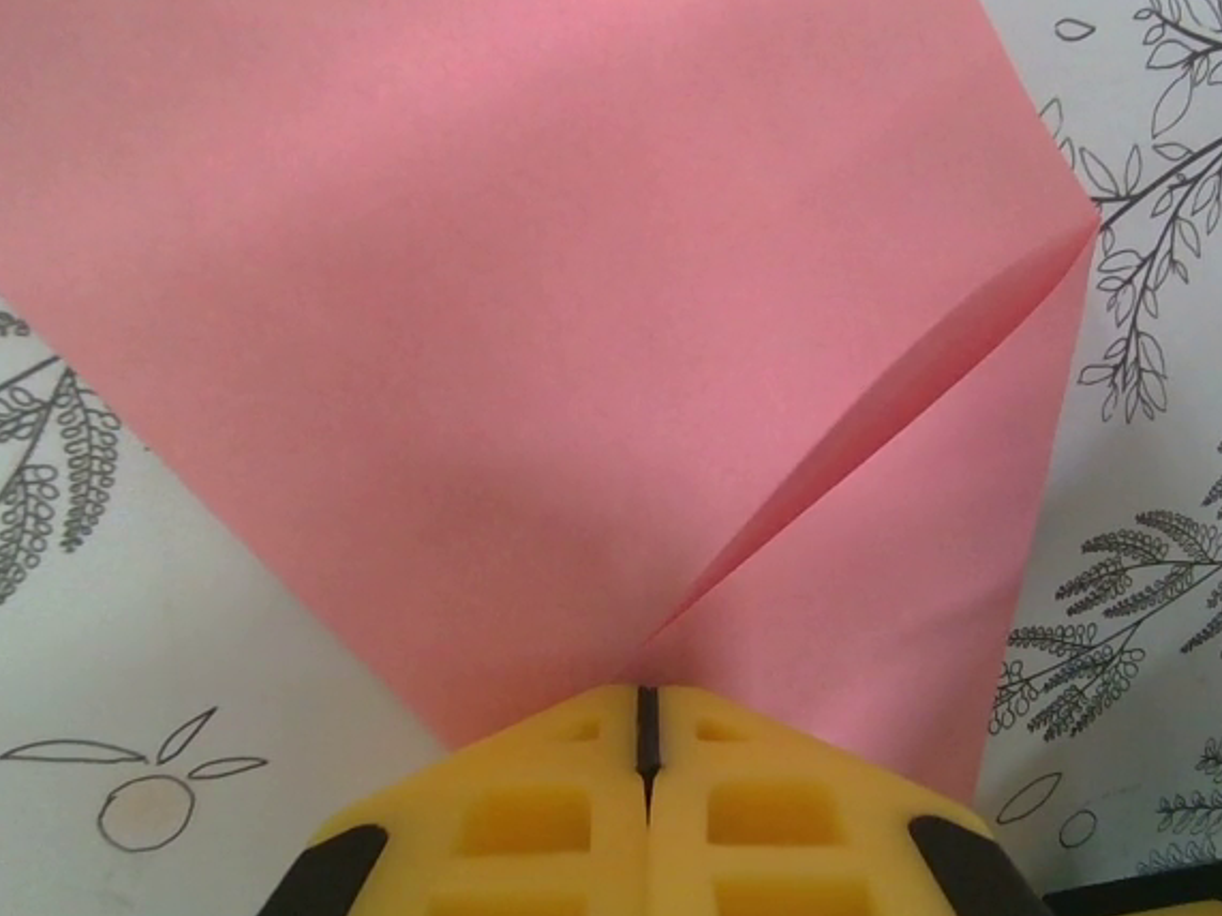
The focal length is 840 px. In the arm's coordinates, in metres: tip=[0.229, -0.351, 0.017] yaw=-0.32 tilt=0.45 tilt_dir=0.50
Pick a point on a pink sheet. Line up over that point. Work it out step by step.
Pink sheet: at (512, 251)
Where the gripper would land: (642, 719)
Gap right in the image ≈ -0.013 m
Gap up in the image ≈ 0.053 m
Image right, in the arm's axes = (cos(yaw), sin(yaw)) = (cos(-0.32), sin(-0.32)) = (0.949, -0.315)
Image up, in the arm's axes = (-sin(yaw), cos(yaw)) = (0.315, 0.949)
Move = gap right × image right + gap up × image up = -0.013 × (0.949, -0.315) + 0.053 × (0.315, 0.949) = (0.004, 0.054) m
Target = tip + move = (0.229, -0.351) + (0.004, 0.054) = (0.233, -0.297) m
Distance to move = √(0.004² + 0.054²) = 0.054 m
Lined up before moving (within 0.02 m)? 0.054 ≥ 0.02, so no
